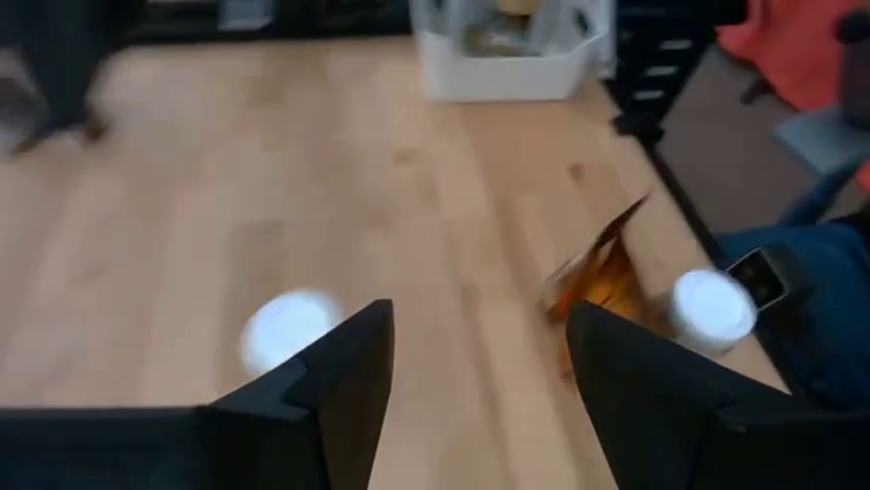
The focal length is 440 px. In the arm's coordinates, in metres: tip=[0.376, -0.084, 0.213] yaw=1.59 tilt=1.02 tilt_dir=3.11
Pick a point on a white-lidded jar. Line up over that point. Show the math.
White-lidded jar: pixel (714, 312)
Going straight down, the gripper lands at: (429, 489)
Offset right in the image ~ 0.150 m
Offset up in the image ~ 0.069 m
Image right, in the arm's axes = (cos(yaw), sin(yaw)) = (cos(1.59), sin(1.59)) = (-0.019, 1.000)
Image up, in the arm's axes = (-sin(yaw), cos(yaw)) = (-1.000, -0.019)
Move = offset right * image right + offset up * image up = 0.150 * (-0.019, 1.000) + 0.069 * (-1.000, -0.019) = (-0.072, 0.149) m
New position = tip + move = (0.376, -0.084) + (-0.072, 0.149) = (0.304, 0.065) m
Length of the move = sqrt((-0.072)**2 + 0.149**2) = 0.165 m
Lined up already (within 0.02 m)? 0.165 >= 0.02, so no
